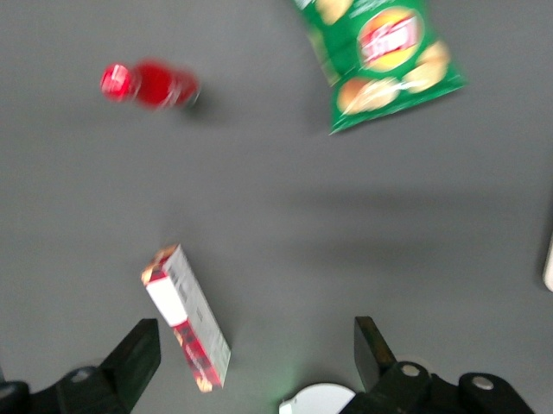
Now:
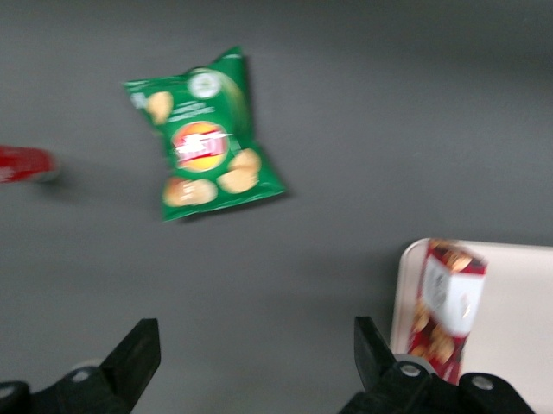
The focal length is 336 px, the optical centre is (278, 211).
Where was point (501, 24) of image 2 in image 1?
out of view
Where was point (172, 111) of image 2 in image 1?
[354, 2]
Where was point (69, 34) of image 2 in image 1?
out of view
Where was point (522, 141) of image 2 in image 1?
out of view
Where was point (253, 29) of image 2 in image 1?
out of view
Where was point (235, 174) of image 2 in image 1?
[424, 69]
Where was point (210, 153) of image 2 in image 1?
[401, 47]
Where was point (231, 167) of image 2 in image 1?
[421, 61]
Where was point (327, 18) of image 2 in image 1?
out of view
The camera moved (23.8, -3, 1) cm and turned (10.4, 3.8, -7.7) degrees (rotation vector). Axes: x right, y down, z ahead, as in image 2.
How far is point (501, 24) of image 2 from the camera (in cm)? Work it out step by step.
Same point in image 1: out of view, so can't triangulate
Depth ≈ 45.6 cm
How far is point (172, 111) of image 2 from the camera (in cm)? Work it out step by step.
Same point in image 1: (354, 2)
Lens distortion: small
With the camera's turn undone = (354, 2) rotated by (-10.4, -3.8, 7.7) degrees = (346, 90)
Shift in x = 346 - 172 = 174 px
Pixels from centre = 346 - 278 = 68 px
Depth = (focal length · move right - pixels from centre · move ahead) / shift = (336 · 23.8 - 68 · 1) / 174 = (7996.8 - 68) / 174 = 7928.8 / 174 = 45.6 cm
